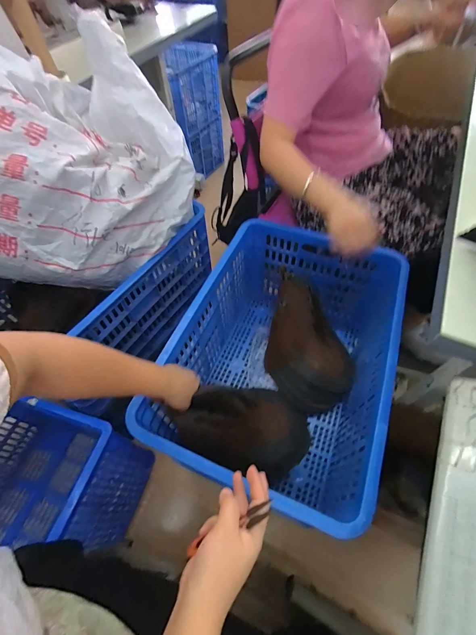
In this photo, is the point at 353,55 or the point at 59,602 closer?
the point at 59,602

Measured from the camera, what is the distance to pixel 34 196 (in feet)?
1.74

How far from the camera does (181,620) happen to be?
25.7 cm

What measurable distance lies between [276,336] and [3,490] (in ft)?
3.11

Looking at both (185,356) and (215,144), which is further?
(215,144)

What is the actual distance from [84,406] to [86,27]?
92.4 centimetres

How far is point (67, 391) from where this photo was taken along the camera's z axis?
367 millimetres

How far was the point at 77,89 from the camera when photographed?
0.80 metres

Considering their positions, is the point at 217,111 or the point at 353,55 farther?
the point at 217,111

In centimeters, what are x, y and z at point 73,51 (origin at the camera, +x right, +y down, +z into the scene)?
(-51.6, -83.3, 91.1)

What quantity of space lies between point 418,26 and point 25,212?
1.06 metres

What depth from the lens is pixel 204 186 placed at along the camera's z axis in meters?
1.71

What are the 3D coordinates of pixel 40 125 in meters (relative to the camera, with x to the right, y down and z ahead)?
(-0.354, -0.344, 0.521)

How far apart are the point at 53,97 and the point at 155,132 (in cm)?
20.1

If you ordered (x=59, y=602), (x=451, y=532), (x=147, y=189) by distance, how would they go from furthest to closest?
(x=147, y=189) → (x=59, y=602) → (x=451, y=532)

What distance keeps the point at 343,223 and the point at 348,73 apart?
1.037 feet

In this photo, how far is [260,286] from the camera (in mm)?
912

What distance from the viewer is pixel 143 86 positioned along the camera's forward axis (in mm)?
662

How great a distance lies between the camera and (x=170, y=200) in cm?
67.8

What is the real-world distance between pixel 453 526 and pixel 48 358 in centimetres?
47.1

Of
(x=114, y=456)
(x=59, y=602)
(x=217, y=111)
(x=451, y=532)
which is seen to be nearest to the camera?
(x=451, y=532)

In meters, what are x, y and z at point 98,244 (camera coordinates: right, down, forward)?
(-0.295, -0.153, 0.612)

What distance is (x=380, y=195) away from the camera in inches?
29.77
